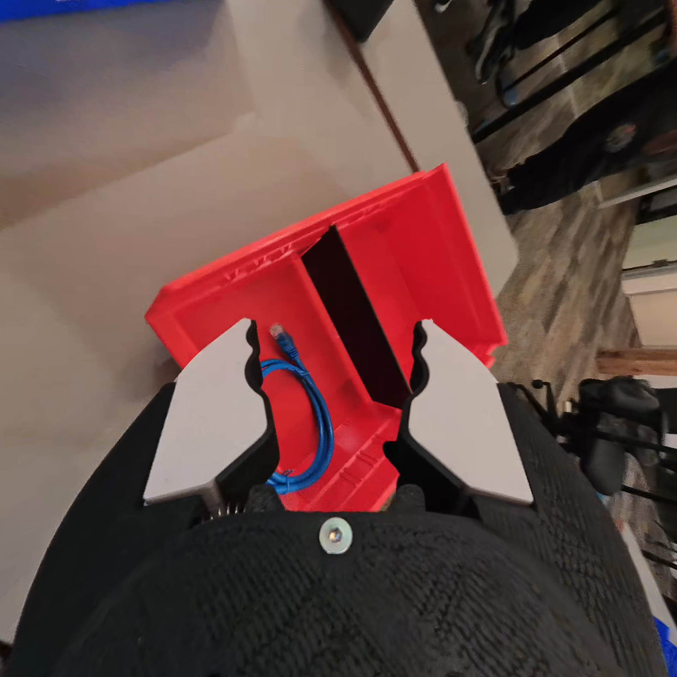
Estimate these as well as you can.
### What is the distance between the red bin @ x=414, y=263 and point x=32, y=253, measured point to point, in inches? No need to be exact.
Just about 14 in.

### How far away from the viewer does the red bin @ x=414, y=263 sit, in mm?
It's 362 mm away.

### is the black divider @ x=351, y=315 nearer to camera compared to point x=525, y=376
Yes.

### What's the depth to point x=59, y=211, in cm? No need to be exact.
Roughly 20 cm from the viewpoint.

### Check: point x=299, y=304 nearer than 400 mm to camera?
Yes.

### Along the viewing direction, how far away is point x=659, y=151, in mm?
I'd say 1082 mm.

